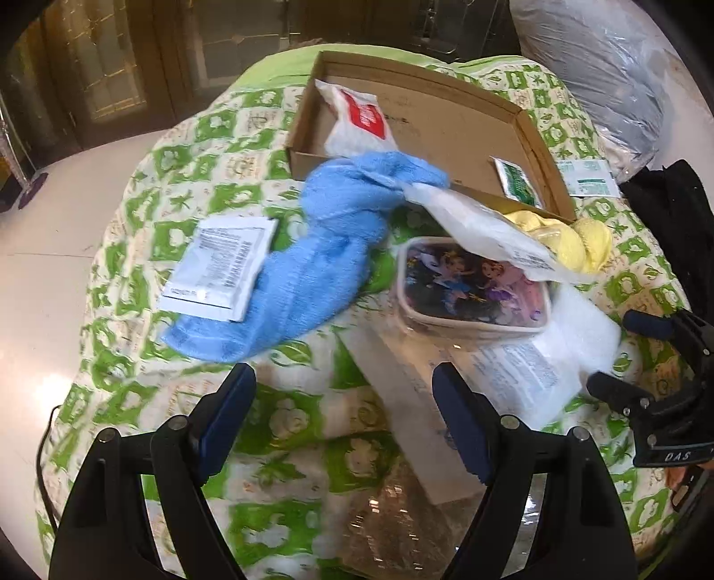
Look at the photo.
Work out whether the spot at pixel <361, 58> or the spot at pixel <321, 458> is the more distant one.
=> The spot at pixel <361, 58>
how far is it the spot at pixel <321, 458> to the spot at pixel <359, 363>
Use inches.
=> 2.1 inches
Of the two, the spot at pixel <507, 302> and the spot at pixel <545, 267>, which one is farther back?
=> The spot at pixel <507, 302>
Say whether the spot at pixel <325, 524> is located less than 8 inches from the camera that shot this. Yes or no?
=> Yes
4 inches: is the spot at pixel <359, 363> farther than that from the camera? Yes or no?
=> Yes
